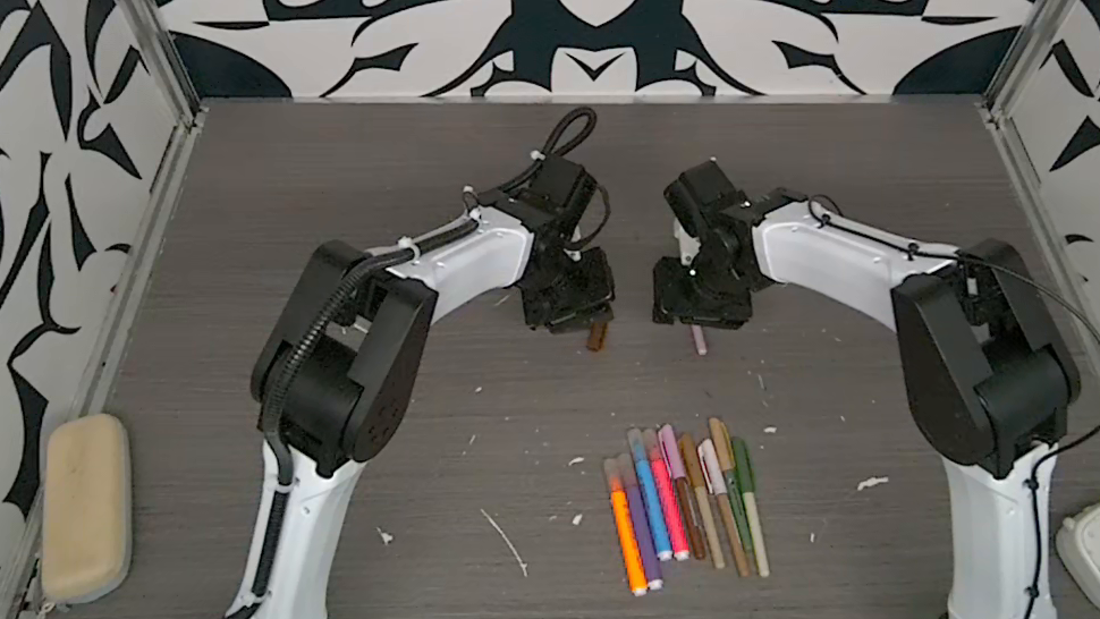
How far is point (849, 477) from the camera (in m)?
0.883
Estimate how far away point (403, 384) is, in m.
0.589
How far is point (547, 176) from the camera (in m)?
0.848
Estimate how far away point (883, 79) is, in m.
1.260
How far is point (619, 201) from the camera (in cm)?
88.4
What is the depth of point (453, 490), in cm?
88.5
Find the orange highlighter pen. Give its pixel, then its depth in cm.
(626, 536), 84.1 cm
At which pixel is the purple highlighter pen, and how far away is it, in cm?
(644, 536), 84.0 cm
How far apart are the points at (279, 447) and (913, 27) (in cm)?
99.3
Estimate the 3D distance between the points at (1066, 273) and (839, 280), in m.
0.628
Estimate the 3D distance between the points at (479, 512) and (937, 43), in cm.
88.0
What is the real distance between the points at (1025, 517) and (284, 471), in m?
0.507
